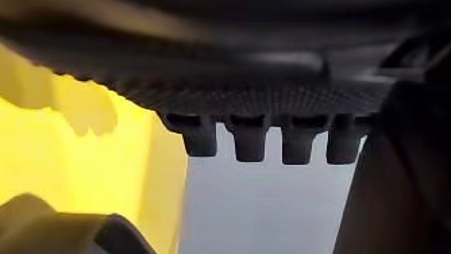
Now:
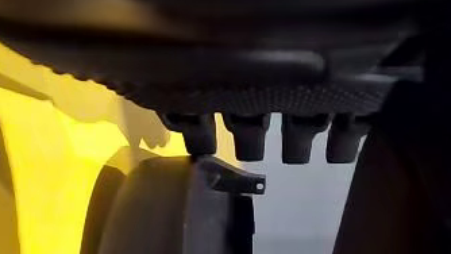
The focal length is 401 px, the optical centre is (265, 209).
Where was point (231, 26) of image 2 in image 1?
on the gripper
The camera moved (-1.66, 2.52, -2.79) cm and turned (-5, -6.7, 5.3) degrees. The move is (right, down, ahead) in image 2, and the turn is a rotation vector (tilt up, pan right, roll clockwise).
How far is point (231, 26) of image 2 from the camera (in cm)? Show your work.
Match in image 1: it moves with the camera, so can't triangulate
Depth ≈ 4.8 cm
